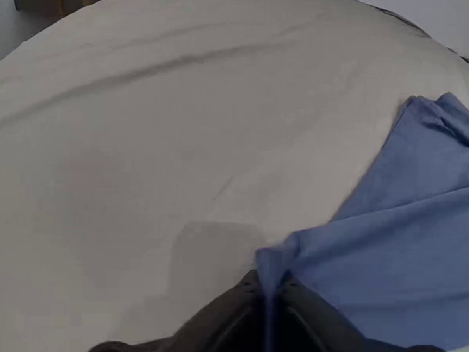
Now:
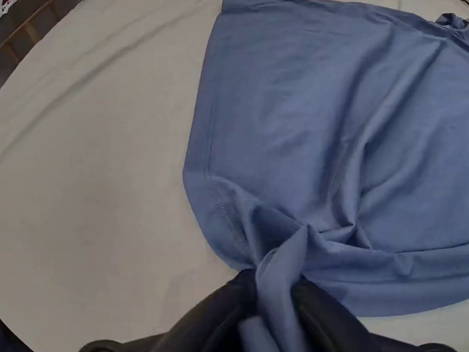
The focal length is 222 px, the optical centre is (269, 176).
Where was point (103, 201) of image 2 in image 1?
[123, 309]
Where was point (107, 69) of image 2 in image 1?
[159, 76]
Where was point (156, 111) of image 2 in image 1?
[230, 184]
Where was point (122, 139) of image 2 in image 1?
[168, 213]
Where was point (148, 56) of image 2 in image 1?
[221, 82]
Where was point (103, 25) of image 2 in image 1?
[163, 15]
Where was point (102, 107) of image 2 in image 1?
[140, 135]
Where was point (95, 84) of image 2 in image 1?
[137, 90]
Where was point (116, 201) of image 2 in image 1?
[149, 322]
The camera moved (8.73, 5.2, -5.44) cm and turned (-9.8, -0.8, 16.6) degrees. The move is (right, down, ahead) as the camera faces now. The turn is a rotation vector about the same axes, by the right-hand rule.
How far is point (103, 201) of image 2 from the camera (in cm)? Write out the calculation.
Same point in image 1: (123, 309)
Lens distortion: too large to triangulate
Depth by eye ≈ 15.4 cm
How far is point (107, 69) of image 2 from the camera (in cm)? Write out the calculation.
Same point in image 1: (159, 76)
Lens distortion: too large to triangulate
Depth by eye ≈ 23.2 cm
